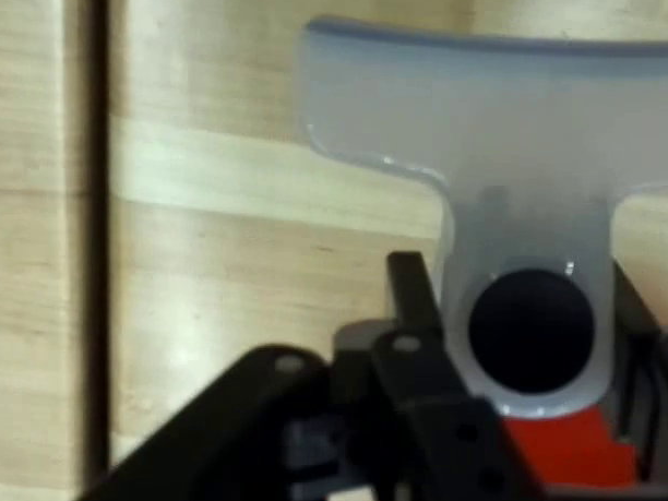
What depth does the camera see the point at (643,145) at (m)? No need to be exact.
Looks like 0.14 metres.

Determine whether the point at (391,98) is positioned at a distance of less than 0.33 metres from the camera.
yep

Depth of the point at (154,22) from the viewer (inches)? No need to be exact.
Maybe 8 inches.

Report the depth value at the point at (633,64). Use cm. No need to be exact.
14 centimetres or so.

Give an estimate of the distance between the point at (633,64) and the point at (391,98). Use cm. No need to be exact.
About 4 centimetres, straight-line.

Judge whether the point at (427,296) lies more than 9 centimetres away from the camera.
yep

